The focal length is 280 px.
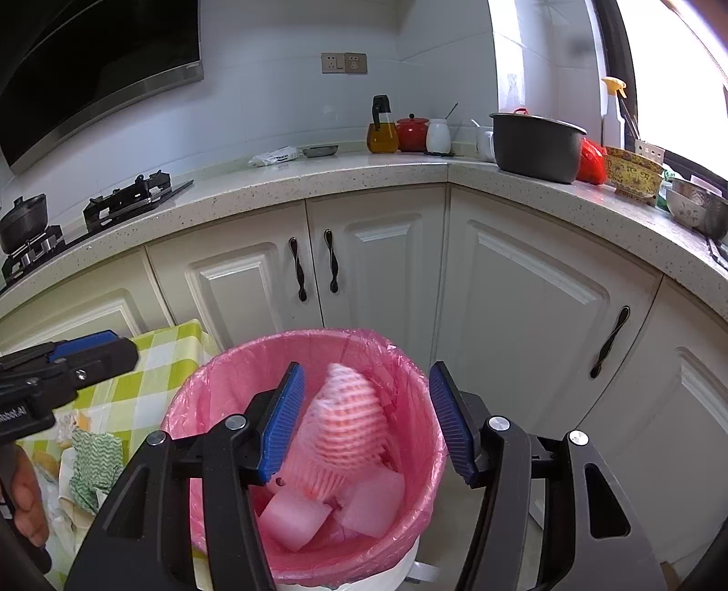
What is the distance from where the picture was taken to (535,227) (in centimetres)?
37.2

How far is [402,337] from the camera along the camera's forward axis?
720 mm

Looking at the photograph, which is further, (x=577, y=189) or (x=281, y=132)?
(x=281, y=132)

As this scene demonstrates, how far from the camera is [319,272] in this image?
1.734 feet

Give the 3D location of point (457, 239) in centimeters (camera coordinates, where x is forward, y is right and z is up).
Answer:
(57.4, 19.8, 13.2)

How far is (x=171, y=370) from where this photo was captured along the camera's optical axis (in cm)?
33.3

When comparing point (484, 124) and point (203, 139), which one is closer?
point (484, 124)

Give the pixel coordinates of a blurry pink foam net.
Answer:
(346, 428)

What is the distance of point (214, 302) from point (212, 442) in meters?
0.47

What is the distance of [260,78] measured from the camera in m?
0.69

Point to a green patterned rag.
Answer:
(96, 464)

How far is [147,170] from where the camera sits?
678mm

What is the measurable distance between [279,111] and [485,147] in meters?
0.70

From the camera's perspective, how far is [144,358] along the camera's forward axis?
352 millimetres

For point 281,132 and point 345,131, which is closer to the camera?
point 281,132

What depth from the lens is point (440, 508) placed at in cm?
61.5

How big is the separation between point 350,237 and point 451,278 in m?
0.27

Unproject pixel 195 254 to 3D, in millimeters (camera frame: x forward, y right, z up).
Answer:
(410, -290, 79)

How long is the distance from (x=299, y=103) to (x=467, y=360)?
3.246 feet
